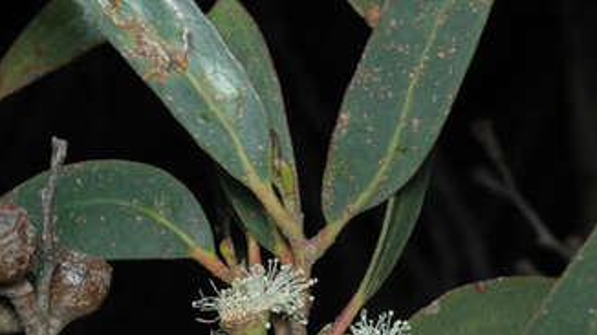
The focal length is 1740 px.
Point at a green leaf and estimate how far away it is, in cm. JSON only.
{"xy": [121, 211], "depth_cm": 20.6}
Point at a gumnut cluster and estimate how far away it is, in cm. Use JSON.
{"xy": [6, 266], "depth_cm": 18.2}
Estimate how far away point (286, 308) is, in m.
0.194
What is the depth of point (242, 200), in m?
0.201
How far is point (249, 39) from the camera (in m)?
0.209
